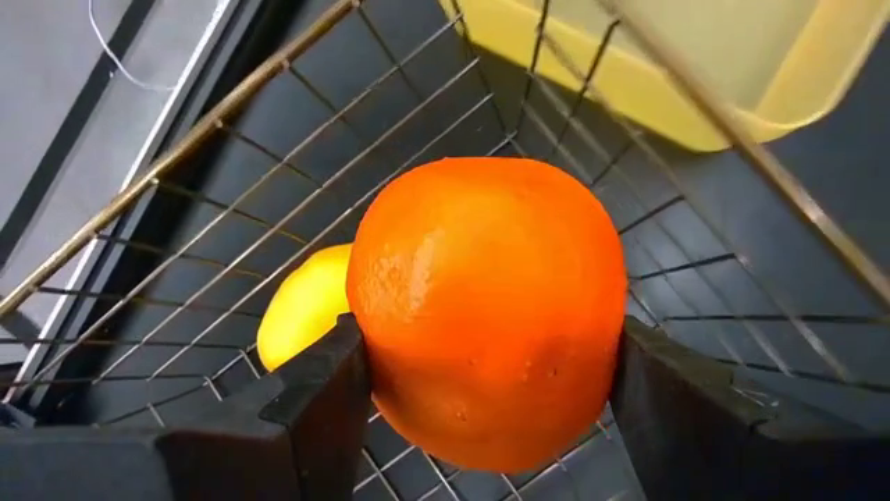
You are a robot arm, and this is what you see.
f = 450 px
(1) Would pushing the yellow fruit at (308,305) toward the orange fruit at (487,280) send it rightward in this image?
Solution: yes
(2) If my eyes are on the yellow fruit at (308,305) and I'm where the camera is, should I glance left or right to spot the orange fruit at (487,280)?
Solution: right
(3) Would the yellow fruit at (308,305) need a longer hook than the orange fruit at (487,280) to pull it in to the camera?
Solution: yes
